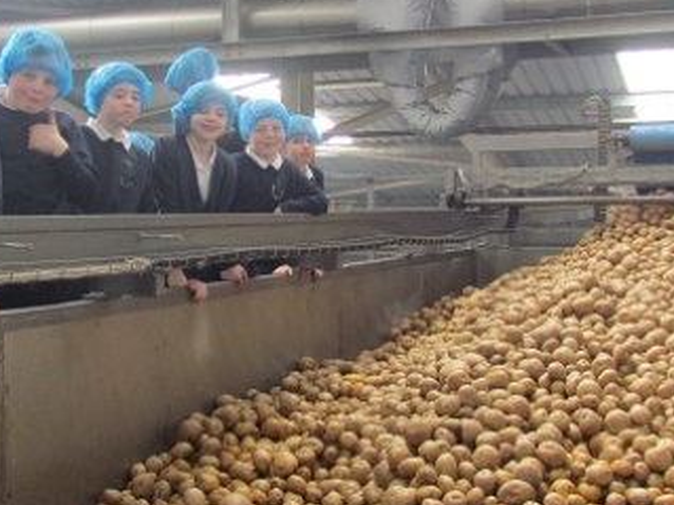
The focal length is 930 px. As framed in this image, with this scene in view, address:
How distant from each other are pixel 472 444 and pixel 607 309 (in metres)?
1.09

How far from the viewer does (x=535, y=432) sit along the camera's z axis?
2.37 m

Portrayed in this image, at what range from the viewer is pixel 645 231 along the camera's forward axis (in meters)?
4.48

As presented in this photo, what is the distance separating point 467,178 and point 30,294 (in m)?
3.44

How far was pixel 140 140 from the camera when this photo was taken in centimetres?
399

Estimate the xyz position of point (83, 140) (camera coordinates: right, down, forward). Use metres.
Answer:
(-0.79, -0.35, 2.87)

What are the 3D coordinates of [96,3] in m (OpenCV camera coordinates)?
(-2.46, -2.54, 9.37)

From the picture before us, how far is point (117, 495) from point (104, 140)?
4.18ft

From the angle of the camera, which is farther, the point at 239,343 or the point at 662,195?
the point at 662,195

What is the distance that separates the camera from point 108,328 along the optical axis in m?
2.31

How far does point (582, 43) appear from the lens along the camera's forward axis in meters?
6.50

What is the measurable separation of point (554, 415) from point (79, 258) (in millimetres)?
1268

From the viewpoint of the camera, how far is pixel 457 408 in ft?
8.36

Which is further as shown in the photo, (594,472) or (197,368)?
(197,368)

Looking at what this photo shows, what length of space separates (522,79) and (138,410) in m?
9.03

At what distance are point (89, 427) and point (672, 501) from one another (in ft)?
4.43

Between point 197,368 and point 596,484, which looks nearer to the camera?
point 596,484

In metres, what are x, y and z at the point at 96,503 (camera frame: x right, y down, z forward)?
(-0.59, 0.62, 2.27)

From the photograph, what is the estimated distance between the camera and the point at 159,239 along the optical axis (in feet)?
8.33

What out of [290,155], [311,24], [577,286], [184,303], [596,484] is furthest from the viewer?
[311,24]

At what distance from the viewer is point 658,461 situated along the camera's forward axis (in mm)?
2193

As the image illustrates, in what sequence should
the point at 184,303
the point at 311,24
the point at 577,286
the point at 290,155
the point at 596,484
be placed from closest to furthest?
1. the point at 596,484
2. the point at 184,303
3. the point at 577,286
4. the point at 290,155
5. the point at 311,24

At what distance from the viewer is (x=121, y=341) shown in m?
2.36
